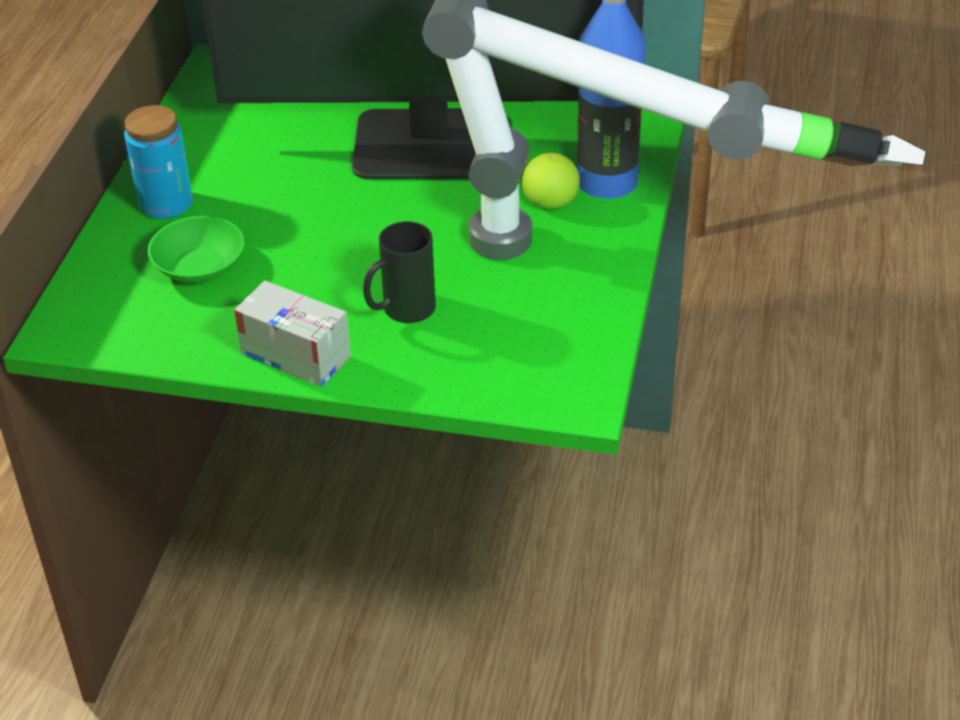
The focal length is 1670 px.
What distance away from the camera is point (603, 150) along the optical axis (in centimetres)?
230.8

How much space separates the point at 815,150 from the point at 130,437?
1.205 meters

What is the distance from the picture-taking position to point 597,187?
2.354m

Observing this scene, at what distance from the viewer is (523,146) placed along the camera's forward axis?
2.202 m

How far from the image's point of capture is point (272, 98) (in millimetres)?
2411

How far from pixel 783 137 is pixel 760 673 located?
1006 millimetres

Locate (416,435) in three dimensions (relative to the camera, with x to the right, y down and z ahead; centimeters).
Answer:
(-11.6, 13.8, 306.2)

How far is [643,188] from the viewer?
2380 mm

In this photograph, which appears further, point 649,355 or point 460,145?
point 649,355

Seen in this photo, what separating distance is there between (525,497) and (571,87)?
84.3 centimetres

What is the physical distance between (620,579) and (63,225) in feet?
3.619

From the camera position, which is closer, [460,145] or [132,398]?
[460,145]

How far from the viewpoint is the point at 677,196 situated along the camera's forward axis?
2.692m

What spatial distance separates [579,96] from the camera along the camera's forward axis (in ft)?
7.509

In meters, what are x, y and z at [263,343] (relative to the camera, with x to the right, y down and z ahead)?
(-0.272, -0.021, 2.097)

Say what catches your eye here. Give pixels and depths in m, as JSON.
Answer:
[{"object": "box", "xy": [293, 333], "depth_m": 2.052}, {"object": "mug", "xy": [404, 273], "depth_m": 2.118}]

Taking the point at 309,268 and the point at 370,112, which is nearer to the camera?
the point at 309,268

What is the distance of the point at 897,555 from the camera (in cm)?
282.9
